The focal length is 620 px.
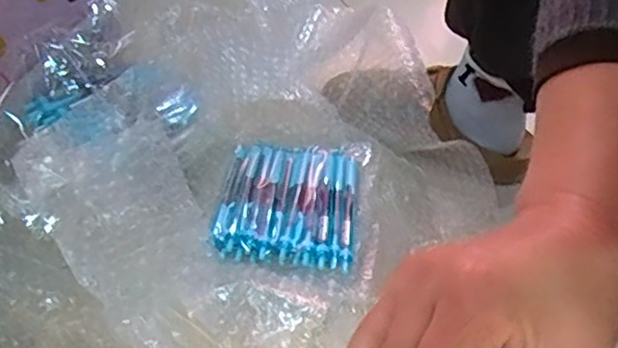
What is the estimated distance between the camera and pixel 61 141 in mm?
457

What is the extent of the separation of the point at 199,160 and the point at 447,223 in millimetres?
252

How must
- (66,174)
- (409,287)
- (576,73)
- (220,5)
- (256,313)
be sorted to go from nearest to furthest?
(409,287) → (576,73) → (66,174) → (256,313) → (220,5)

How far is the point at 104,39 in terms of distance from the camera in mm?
600

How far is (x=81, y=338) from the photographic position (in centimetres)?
48.2

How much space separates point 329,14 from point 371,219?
0.242 metres

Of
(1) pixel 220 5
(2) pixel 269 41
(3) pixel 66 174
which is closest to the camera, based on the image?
(3) pixel 66 174

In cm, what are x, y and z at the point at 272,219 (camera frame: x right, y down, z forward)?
(-3.4, 4.2, 57.5)

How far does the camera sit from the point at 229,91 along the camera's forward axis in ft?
2.001

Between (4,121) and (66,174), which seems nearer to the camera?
(66,174)

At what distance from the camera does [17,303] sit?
48.9 cm

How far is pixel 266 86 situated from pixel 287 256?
16.7 centimetres

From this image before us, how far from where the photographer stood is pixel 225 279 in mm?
508

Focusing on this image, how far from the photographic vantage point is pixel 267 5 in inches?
25.66

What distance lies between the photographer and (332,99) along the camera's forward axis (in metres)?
0.688

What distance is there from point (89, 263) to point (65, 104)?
0.233 m

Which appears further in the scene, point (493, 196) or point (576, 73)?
point (493, 196)

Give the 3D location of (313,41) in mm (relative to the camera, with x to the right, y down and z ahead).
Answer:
(5, -147, 685)

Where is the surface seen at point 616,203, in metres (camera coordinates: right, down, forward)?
(0.125, 0.012, 0.252)

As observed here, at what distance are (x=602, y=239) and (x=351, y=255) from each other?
1.078 feet

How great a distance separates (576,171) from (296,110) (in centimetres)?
40.3

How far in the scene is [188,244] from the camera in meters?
0.435

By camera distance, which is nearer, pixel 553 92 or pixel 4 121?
pixel 553 92
